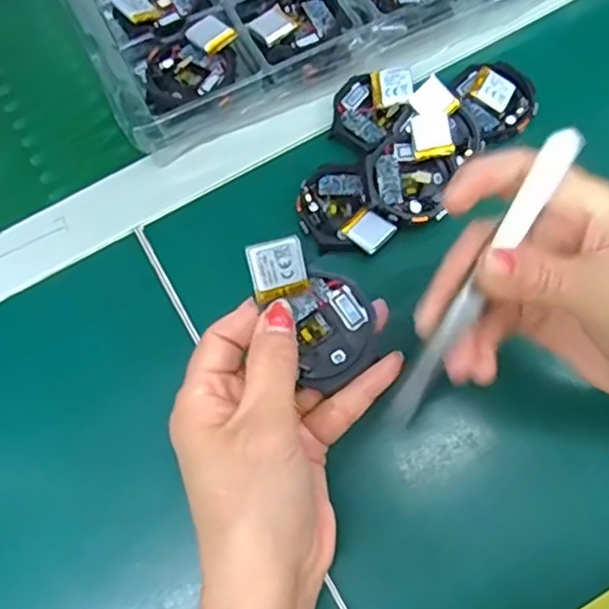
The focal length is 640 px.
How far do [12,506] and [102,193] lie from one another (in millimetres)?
178

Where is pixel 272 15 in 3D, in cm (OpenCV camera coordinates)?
(-1.9, -16.7, 37.1)

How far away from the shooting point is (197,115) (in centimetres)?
36.8

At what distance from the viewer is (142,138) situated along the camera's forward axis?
35.6cm

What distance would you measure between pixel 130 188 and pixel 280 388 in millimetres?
191

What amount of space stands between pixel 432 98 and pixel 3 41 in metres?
0.289

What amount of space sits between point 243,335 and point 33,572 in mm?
166

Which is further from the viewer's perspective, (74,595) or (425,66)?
(425,66)

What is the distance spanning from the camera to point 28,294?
14.03 inches

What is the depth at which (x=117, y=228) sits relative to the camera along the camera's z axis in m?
0.363

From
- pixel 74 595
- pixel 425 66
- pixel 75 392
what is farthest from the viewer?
pixel 425 66

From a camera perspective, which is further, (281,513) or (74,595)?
(74,595)

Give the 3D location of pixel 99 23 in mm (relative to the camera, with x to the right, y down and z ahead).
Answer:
(-120, -165, 375)

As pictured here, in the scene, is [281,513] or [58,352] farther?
[58,352]

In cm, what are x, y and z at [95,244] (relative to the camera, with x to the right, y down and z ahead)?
(-11.8, -3.4, 36.0)

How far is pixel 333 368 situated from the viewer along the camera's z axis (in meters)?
0.270

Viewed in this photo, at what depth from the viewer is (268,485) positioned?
0.223 meters

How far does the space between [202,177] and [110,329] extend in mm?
102

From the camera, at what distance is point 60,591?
307 millimetres

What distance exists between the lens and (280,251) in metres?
0.250

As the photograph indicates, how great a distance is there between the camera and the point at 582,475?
13.34 inches

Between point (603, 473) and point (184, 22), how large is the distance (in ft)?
1.129

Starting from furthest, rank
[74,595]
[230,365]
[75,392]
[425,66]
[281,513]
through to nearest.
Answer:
[425,66] > [75,392] > [74,595] > [230,365] > [281,513]
